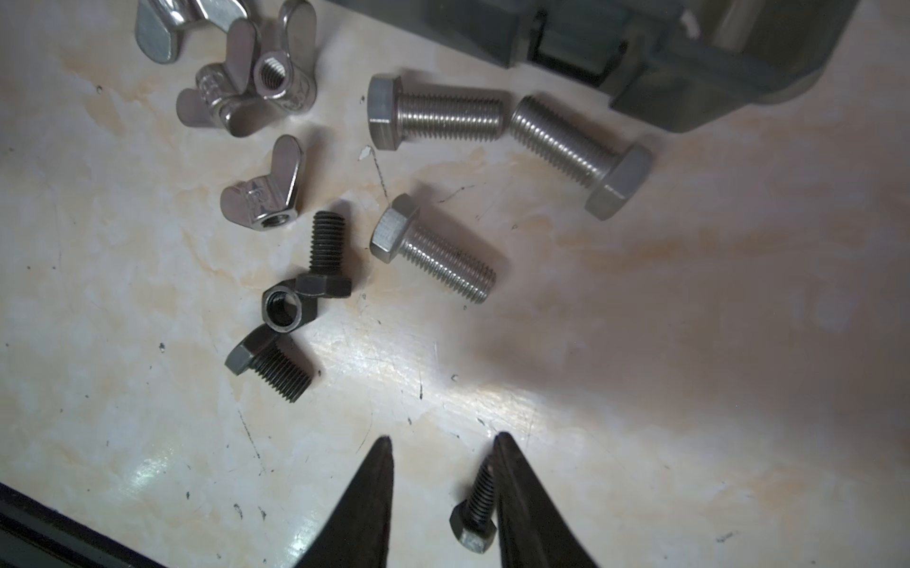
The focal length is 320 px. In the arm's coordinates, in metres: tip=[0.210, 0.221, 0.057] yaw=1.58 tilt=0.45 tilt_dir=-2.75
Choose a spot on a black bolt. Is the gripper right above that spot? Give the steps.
Black bolt: at (472, 524)
Going straight down, the gripper lands at: (467, 391)
Error right in the picture ≈ 0.004 m
Error up in the picture ≈ -0.050 m
Picture right, in the arm's axes = (cos(yaw), sin(yaw)) = (cos(1.58), sin(1.58)) = (-0.009, 1.000)
Picture up, in the arm's axes = (-sin(yaw), cos(yaw)) = (-1.000, -0.009)
Move = error right * picture right + error up * picture up = 0.004 * (-0.009, 1.000) + (-0.050) * (-1.000, -0.009) = (0.050, 0.004) m
Target = tip + move = (0.210, 0.221) + (0.050, 0.004) = (0.260, 0.225) m
Length of the move = sqrt(0.050^2 + 0.004^2) = 0.050 m
Lined up (within 0.02 m)? 0.050 >= 0.02, so no
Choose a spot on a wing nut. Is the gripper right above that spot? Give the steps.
Wing nut: at (163, 34)
Going straight down, the gripper lands at: (467, 391)
Error right in the picture ≈ -0.136 m
Error up in the picture ≈ 0.147 m
Picture right, in the arm's axes = (cos(yaw), sin(yaw)) = (cos(1.58), sin(1.58)) = (-0.009, 1.000)
Picture up, in the arm's axes = (-sin(yaw), cos(yaw)) = (-1.000, -0.009)
Move = error right * picture right + error up * picture up = -0.136 * (-0.009, 1.000) + 0.147 * (-1.000, -0.009) = (-0.146, -0.137) m
Target = tip + move = (0.210, 0.221) + (-0.146, -0.137) = (0.064, 0.084) m
Length of the move = sqrt((-0.146)^2 + (-0.137)^2) = 0.200 m
Lined up (within 0.02 m)? 0.200 >= 0.02, so no
